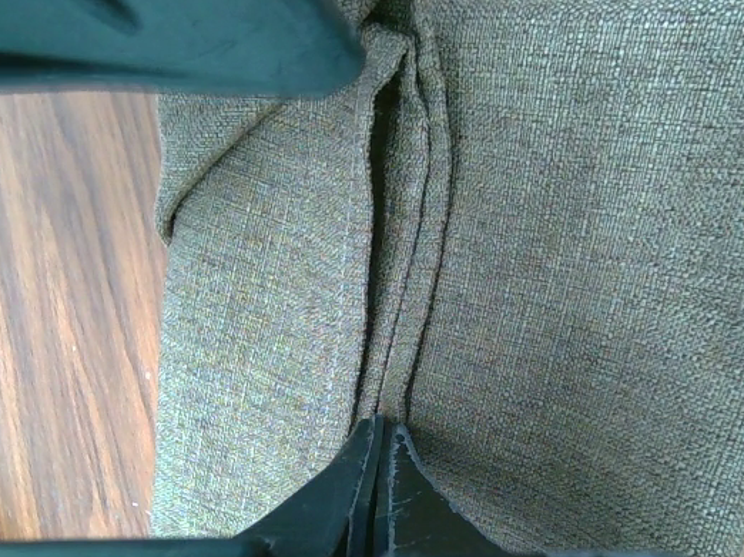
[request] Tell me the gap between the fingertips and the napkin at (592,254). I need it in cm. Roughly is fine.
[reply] 7
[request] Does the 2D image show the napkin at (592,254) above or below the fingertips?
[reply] above
